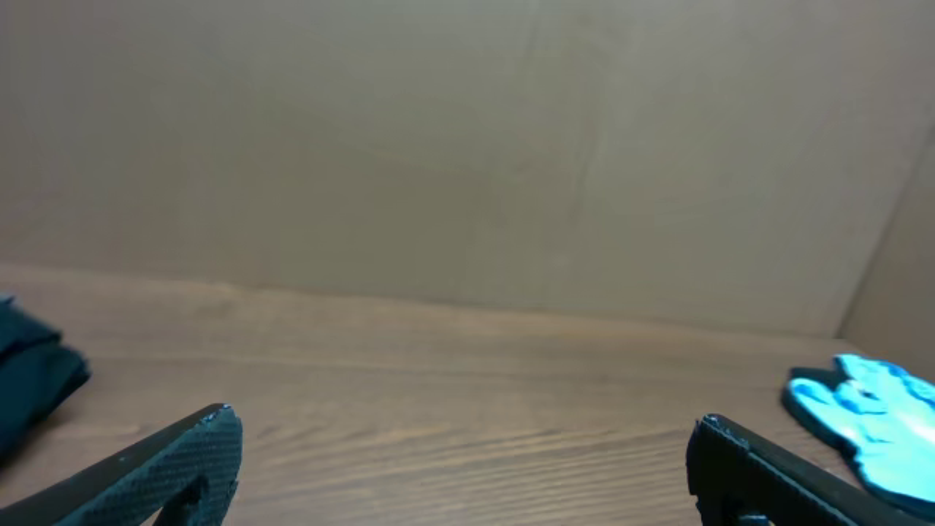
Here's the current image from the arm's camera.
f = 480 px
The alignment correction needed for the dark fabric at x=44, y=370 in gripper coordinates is 28.7 cm left and 13.2 cm down.
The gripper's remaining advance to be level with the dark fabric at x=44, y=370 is 18.2 cm.
